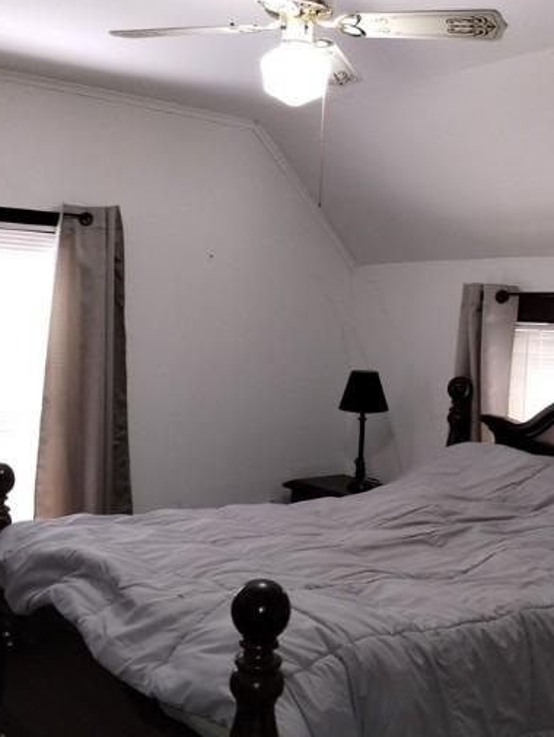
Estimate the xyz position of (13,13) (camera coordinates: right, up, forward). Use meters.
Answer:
(-0.87, 1.17, 2.86)

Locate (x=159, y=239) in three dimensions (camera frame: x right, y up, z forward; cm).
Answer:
(-55, 60, 403)

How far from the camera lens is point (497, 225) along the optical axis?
3786mm

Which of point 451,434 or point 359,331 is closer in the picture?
point 451,434

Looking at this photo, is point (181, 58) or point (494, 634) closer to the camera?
point (494, 634)

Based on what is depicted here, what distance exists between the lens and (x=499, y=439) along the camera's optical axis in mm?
3720

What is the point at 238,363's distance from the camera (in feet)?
14.2

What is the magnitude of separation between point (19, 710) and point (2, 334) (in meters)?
1.67

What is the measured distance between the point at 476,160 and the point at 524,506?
4.68ft

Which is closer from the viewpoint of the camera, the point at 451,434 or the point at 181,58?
the point at 181,58

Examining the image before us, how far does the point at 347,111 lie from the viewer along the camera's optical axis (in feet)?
12.4

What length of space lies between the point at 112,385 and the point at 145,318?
374 mm

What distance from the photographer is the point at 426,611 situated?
2056mm

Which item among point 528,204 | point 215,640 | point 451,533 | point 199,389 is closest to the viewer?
point 215,640

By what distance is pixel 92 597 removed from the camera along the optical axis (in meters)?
2.14

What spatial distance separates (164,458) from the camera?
4.10m

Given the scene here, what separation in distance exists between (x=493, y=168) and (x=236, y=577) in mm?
2104

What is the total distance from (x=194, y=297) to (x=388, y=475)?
4.60 feet

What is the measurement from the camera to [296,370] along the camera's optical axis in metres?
4.55

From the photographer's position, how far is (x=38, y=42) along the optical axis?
10.4 feet

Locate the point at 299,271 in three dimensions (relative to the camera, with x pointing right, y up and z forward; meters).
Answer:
(0.12, 0.51, 4.53)

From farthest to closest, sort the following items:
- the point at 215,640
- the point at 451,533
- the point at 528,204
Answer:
the point at 528,204 → the point at 451,533 → the point at 215,640

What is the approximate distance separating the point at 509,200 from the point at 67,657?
2.52 meters
